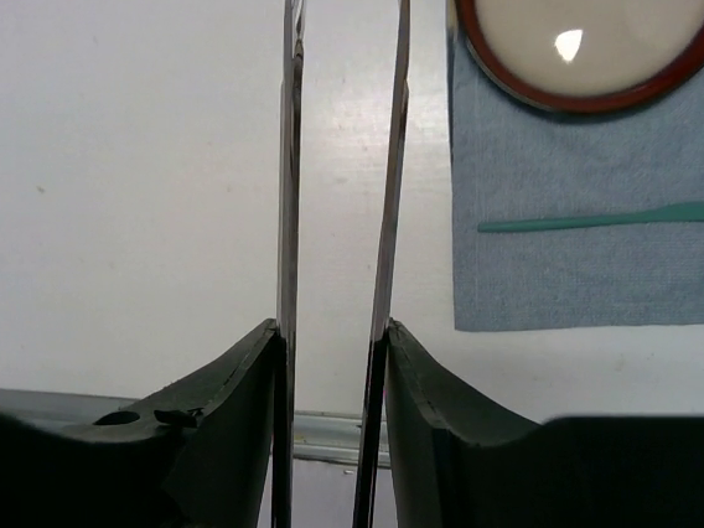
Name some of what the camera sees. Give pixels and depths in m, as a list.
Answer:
- teal stick (607, 220): 0.376 m
- red-rimmed plate (477, 51): 0.370 m
- cloth (576, 272): 0.385 m

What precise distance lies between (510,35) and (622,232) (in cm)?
17.5

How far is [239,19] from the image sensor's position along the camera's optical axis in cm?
42.4

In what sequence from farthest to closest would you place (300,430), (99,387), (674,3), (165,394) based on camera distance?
(99,387), (300,430), (674,3), (165,394)

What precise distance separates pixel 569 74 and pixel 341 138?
18.4cm

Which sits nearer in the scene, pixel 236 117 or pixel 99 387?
pixel 236 117

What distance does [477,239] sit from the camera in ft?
1.31

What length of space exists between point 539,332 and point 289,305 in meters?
0.22

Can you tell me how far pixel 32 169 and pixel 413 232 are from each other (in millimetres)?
378

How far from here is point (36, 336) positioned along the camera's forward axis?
49.4 centimetres

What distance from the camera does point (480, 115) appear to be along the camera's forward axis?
0.39m

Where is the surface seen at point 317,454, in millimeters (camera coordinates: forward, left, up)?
(444, 32, -176)

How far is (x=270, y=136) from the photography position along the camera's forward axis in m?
0.43

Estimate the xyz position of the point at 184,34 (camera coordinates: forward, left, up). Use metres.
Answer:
(0.435, 0.149, 0.204)

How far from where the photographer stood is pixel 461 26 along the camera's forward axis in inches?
15.03

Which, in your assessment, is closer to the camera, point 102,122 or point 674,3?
point 674,3

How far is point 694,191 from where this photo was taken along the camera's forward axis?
0.36m

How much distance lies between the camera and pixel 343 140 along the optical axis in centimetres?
41.6
